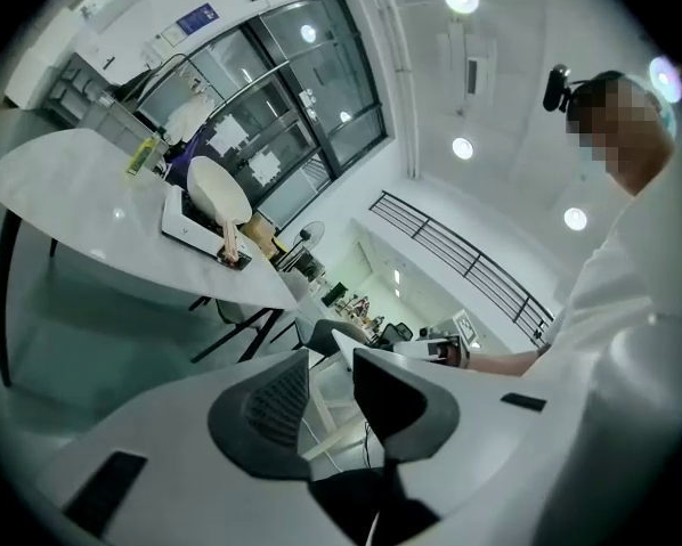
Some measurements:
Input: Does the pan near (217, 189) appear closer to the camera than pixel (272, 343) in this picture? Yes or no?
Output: Yes.
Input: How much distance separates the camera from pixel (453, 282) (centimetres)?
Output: 334.7
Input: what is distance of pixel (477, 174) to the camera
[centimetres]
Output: 294.9
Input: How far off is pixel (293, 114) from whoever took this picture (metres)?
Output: 2.222
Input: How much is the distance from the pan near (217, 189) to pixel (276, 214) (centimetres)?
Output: 316.9
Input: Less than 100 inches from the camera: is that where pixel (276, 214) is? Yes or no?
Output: No.
